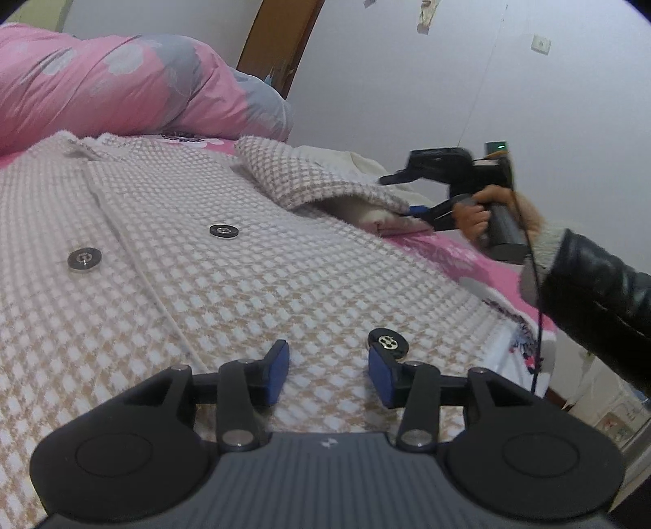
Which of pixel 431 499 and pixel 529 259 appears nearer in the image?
pixel 431 499

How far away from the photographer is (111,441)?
47mm

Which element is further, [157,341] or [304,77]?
[304,77]

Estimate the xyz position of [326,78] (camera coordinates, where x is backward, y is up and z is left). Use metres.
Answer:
(-1.559, 1.204, 0.016)

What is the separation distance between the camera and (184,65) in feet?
1.732

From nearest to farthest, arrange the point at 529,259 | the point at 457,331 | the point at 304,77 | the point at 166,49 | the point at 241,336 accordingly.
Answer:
1. the point at 241,336
2. the point at 457,331
3. the point at 529,259
4. the point at 166,49
5. the point at 304,77

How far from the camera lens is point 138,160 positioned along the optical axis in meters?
0.368

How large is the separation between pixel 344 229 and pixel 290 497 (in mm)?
336

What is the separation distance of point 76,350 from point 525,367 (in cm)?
33.2

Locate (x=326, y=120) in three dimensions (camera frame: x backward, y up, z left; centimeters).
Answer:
(-161.7, 91.7, 2.0)

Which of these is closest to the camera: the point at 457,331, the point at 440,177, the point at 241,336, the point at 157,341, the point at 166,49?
the point at 157,341

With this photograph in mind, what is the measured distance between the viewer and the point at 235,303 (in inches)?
7.03

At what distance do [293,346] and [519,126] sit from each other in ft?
4.354

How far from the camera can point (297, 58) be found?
169.8 cm

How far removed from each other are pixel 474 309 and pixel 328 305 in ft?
0.517

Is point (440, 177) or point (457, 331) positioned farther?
point (440, 177)

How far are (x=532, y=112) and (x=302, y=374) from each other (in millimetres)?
1371

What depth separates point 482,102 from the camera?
104.4 centimetres

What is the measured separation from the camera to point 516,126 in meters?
0.973

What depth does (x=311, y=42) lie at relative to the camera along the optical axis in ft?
5.185

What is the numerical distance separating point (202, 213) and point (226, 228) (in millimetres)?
44

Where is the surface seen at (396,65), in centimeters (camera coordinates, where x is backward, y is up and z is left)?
(-125.6, 108.8, -34.8)

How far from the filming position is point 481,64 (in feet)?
3.251
